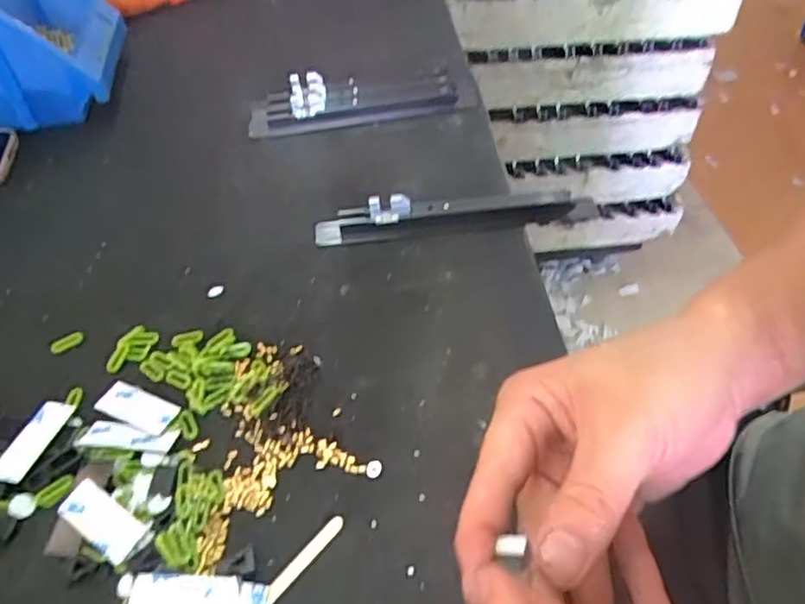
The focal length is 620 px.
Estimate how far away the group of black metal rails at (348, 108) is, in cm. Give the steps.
Opposite edges: (250, 113), (471, 81)
Actual size ≈ 20.6 cm
Apparent size = √((471 - 250)² + (113 - 81)²) = 223 px
Distance = focal length × actual size / apparent size = 620 × 20.6 / 223 = 57.3 cm
